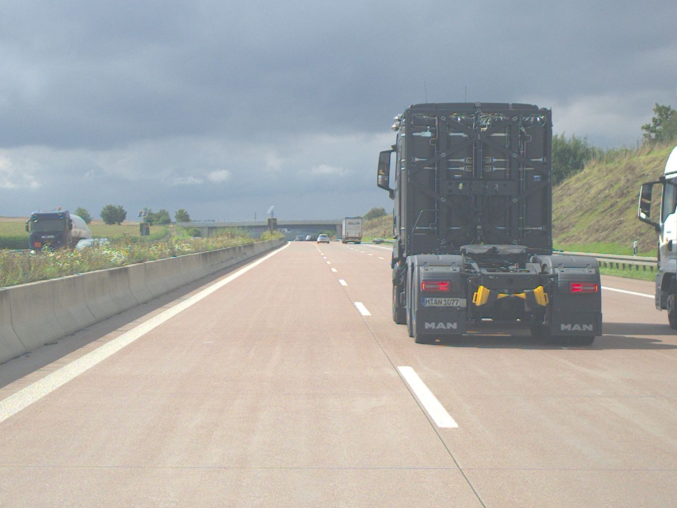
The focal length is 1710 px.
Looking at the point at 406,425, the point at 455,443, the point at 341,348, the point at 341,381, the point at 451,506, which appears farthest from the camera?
the point at 341,348

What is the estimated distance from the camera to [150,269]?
36.3 metres

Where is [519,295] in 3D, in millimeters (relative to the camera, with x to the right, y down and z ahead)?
(2310, 527, 21853)

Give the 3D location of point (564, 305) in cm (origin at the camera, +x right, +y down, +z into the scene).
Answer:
(283, 64, 2143)

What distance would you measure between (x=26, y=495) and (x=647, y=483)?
375 centimetres

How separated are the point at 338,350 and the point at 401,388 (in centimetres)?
535

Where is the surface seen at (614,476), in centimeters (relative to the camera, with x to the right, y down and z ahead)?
(175, 140, 1084)

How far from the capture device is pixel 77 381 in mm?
17187

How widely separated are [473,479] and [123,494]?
2189 millimetres

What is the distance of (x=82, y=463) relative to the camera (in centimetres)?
1119

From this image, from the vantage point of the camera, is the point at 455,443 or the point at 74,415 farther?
the point at 74,415

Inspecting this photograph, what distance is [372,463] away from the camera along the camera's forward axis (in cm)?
1137

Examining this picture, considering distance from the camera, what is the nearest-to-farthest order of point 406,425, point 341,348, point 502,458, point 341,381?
point 502,458, point 406,425, point 341,381, point 341,348

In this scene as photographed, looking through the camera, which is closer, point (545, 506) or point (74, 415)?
point (545, 506)

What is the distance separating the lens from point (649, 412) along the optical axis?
580 inches

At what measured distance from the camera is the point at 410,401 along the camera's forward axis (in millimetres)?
15434

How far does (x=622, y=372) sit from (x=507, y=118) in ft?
25.4

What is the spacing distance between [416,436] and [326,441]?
0.75 m

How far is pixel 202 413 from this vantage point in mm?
14369

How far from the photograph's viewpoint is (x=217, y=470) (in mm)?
10963

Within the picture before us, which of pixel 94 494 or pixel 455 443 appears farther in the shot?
pixel 455 443

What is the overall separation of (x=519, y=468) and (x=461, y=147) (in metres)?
15.1

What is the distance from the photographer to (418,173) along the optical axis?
2639 centimetres
